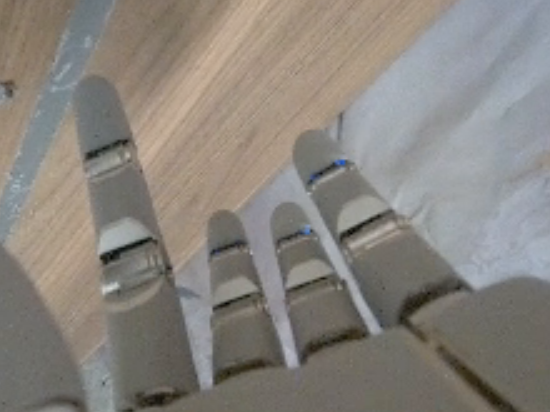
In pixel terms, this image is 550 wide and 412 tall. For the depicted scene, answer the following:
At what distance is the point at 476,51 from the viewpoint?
39.9cm

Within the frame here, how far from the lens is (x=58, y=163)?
0.31m

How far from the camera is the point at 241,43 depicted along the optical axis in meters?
0.31

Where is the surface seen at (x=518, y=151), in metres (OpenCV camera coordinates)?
(0.145, -0.030, 0.385)

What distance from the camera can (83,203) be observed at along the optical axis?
14.33 inches

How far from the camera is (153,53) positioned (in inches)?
10.66

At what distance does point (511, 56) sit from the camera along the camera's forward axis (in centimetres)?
38.6

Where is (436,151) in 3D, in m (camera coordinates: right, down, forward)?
(0.106, -0.034, 0.421)

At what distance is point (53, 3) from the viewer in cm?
21.0

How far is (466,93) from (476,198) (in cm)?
6.4

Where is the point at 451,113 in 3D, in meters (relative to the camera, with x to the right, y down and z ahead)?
(0.113, -0.056, 0.413)

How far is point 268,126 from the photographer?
1.368 ft

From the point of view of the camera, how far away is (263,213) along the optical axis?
52.9 cm
